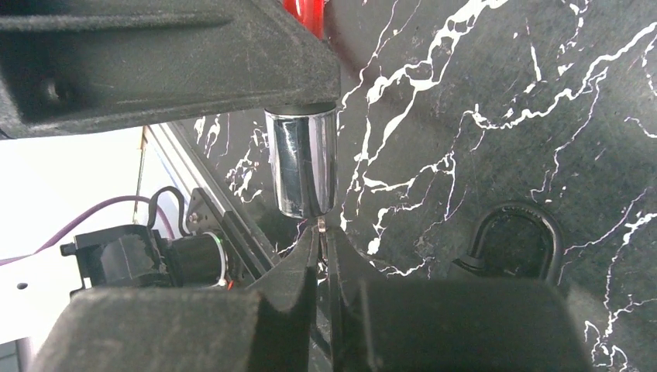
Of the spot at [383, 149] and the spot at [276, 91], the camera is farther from the spot at [383, 149].
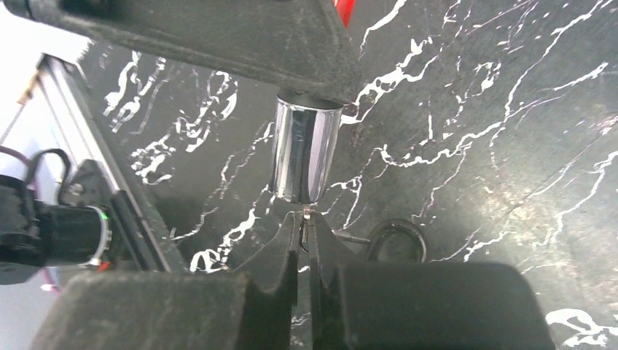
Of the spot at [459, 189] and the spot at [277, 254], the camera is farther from the spot at [459, 189].
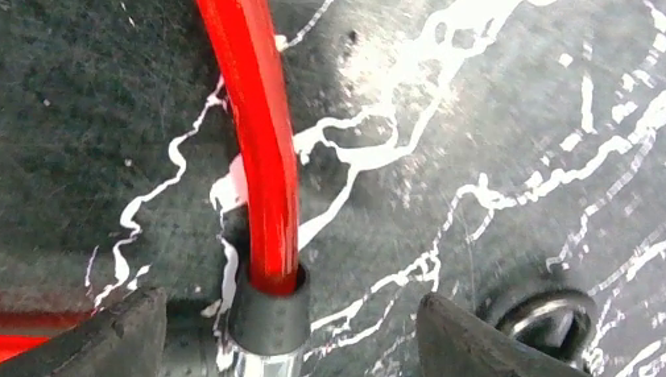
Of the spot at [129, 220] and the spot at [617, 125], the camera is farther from the spot at [617, 125].
